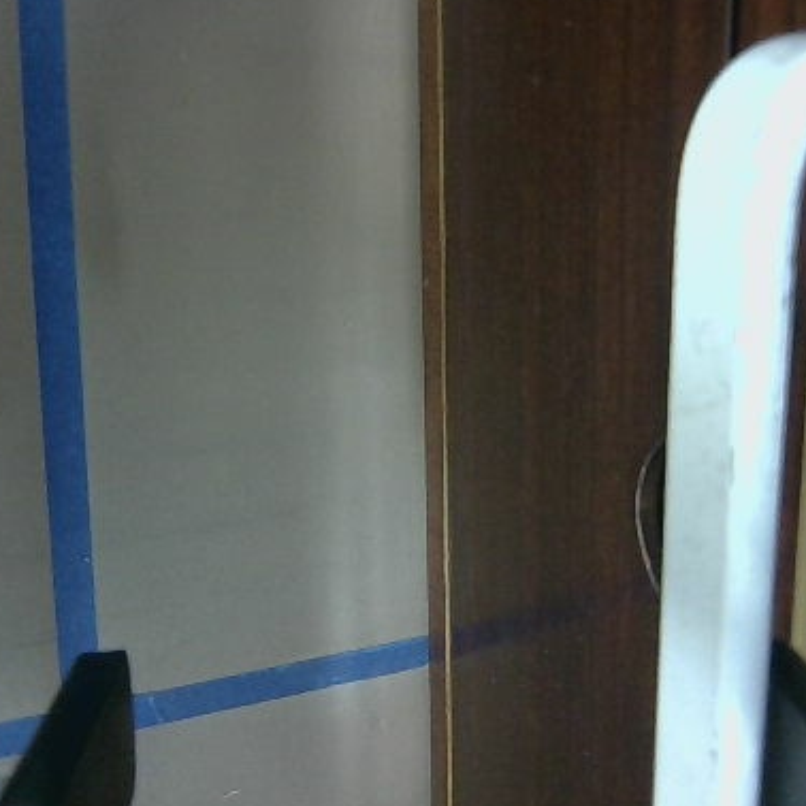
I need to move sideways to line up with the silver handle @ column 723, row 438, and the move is 32 millimeters right.
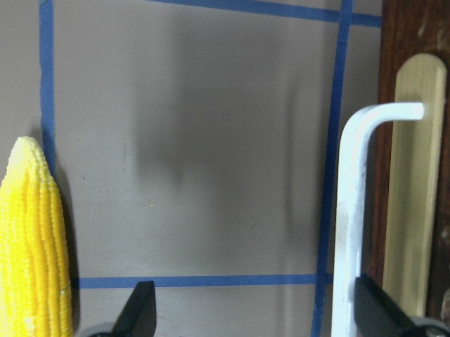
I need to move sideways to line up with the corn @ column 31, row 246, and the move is 149 millimeters left.
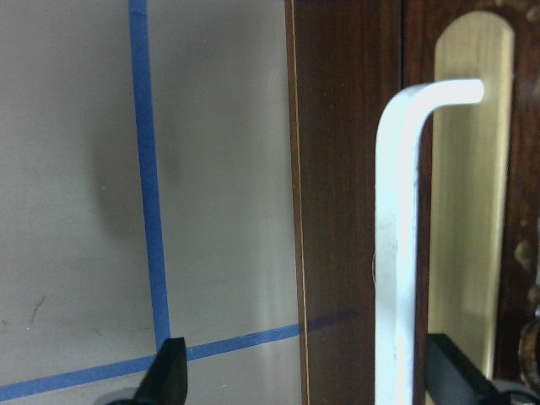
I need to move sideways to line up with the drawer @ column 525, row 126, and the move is 63 millimeters right.
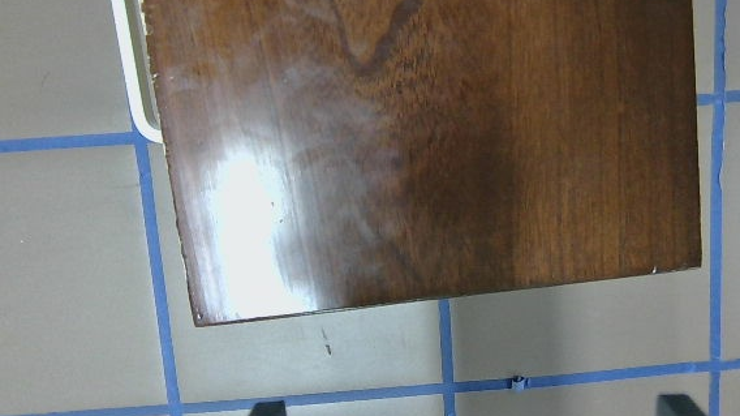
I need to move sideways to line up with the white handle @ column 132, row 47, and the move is 173 millimeters left.
